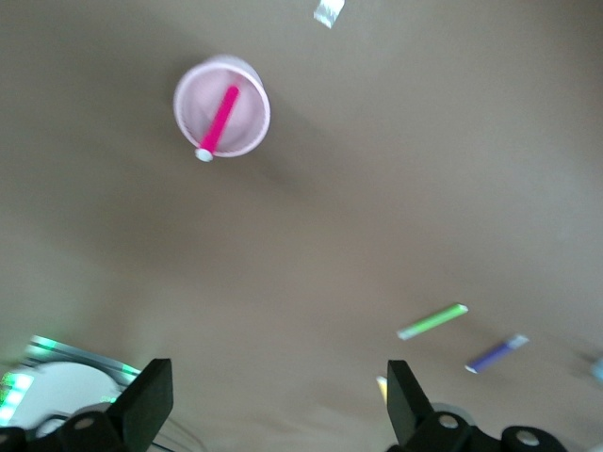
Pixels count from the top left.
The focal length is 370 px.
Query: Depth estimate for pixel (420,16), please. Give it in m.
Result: About 0.42 metres.
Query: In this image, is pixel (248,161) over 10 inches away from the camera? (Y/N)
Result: Y.
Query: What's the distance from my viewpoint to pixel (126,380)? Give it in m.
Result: About 0.66 metres.
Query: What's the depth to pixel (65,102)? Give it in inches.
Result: About 17 inches.
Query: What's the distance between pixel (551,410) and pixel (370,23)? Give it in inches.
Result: About 40 inches.
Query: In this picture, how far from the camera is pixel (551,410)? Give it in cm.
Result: About 91 centimetres.
